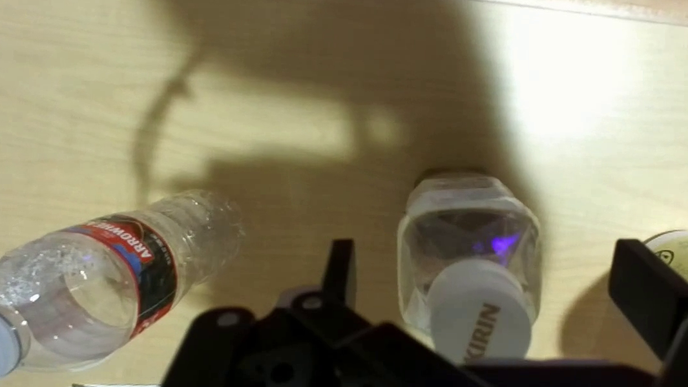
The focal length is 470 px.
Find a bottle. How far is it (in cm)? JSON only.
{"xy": [77, 289], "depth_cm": 21.3}
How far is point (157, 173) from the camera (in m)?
0.383
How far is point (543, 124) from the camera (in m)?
0.348
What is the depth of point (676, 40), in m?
0.330
